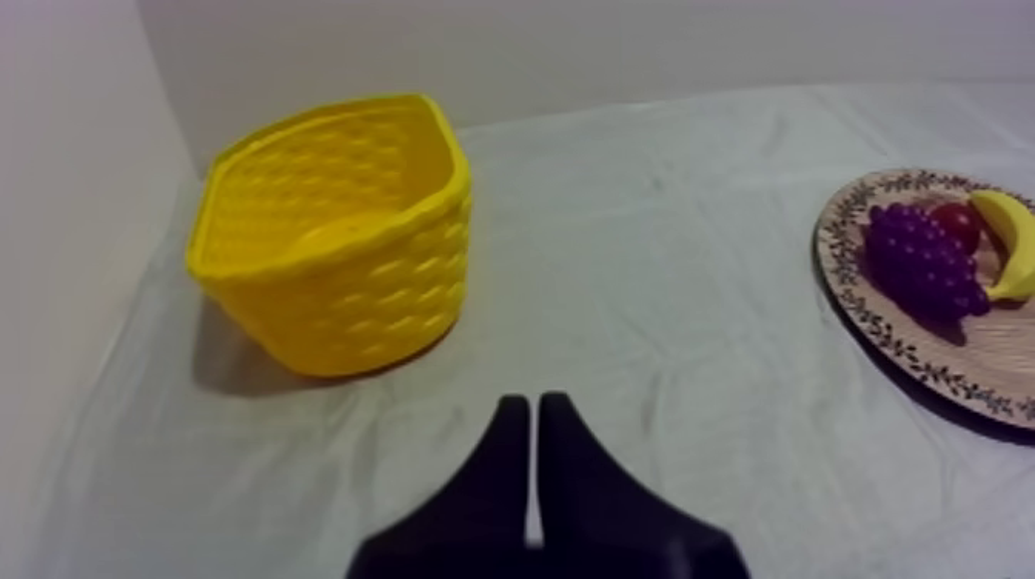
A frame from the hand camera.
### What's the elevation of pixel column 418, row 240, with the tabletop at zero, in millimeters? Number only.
100

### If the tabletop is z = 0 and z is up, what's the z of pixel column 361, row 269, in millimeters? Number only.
98

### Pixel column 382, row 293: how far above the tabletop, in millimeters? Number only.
75

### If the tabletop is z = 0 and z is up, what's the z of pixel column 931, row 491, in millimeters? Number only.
0

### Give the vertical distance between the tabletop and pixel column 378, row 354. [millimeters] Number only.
24

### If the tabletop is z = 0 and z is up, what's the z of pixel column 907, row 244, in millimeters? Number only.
43

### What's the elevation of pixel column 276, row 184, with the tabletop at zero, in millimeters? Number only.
66

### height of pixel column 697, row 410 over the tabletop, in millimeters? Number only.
0

